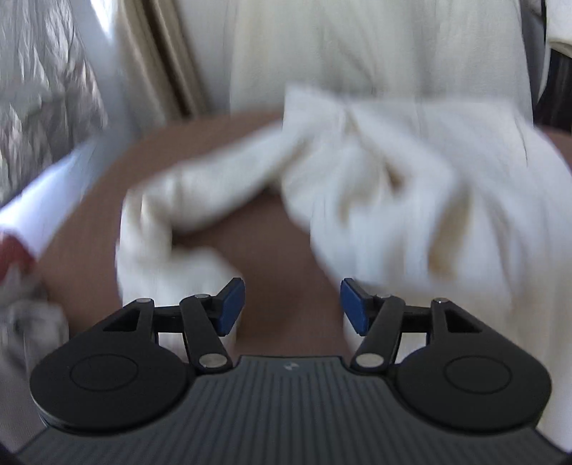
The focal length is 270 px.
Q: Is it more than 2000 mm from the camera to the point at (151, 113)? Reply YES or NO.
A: NO
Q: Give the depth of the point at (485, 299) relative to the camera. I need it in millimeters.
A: approx. 164 mm
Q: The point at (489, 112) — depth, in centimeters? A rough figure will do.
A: approx. 32 cm
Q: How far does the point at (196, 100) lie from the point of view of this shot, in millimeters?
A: approx. 1003 mm
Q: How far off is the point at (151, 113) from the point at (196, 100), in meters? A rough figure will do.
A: approx. 0.23 m
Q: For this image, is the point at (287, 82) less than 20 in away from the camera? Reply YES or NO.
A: NO
